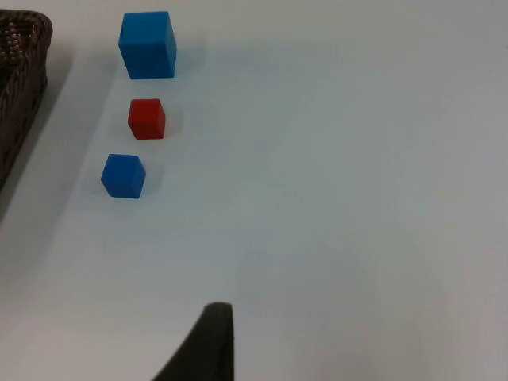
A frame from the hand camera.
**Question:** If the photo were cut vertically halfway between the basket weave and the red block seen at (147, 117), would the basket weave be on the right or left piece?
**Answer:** Left.

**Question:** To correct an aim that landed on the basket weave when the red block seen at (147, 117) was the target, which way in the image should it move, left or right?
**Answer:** Right.

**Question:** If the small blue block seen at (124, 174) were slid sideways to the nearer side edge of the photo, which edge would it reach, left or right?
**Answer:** Left.

